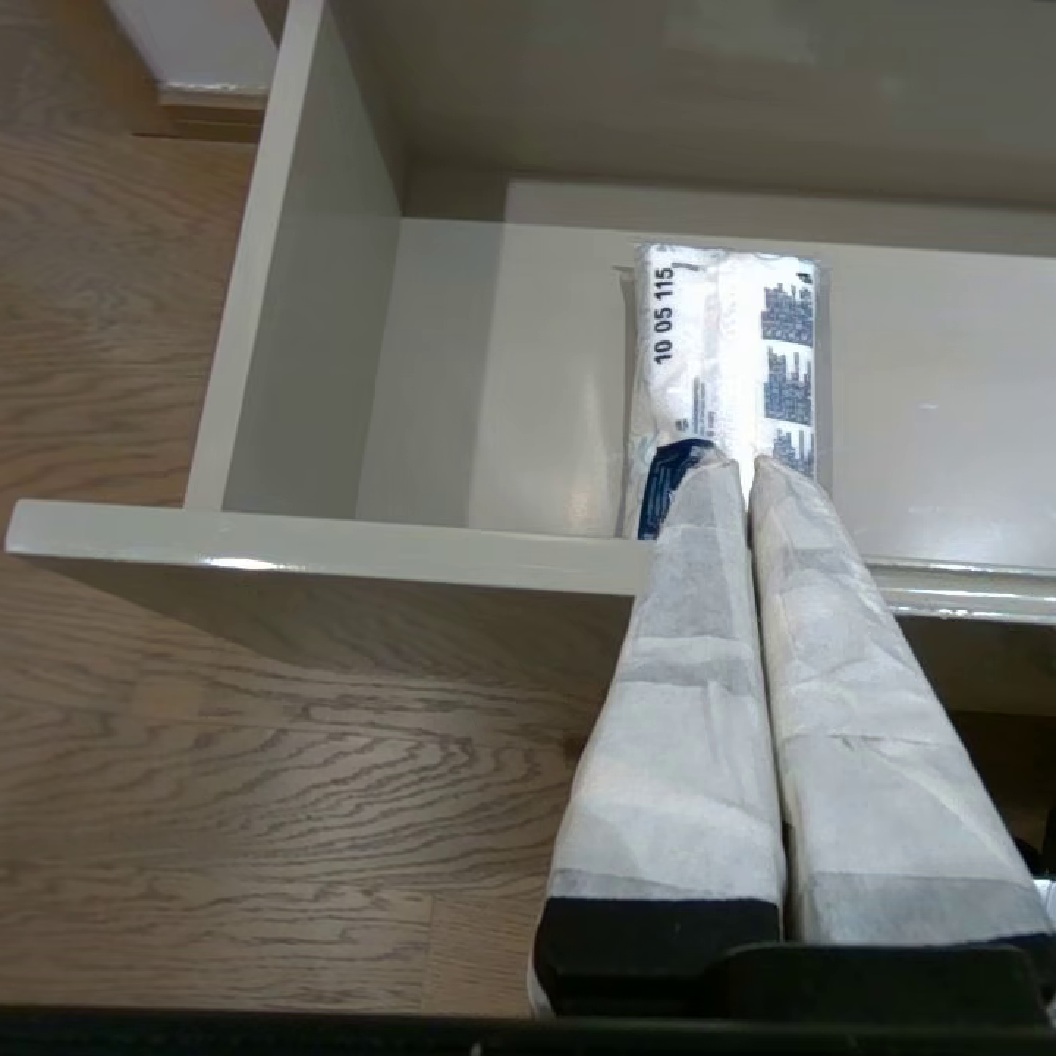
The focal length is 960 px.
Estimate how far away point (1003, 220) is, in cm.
58.6
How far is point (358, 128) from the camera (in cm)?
48.7
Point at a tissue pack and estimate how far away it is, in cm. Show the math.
Location: (725, 365)
Edges: (634, 389), (814, 400)
Span in pixels = √((814 - 634)² + (400 - 389)²) = 180 px
True span ≈ 9.7 cm
Distance from the camera = focal length × true span / span in pixels = 960 × 9.7 / 180 = 51.7 cm
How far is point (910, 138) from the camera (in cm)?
53.2
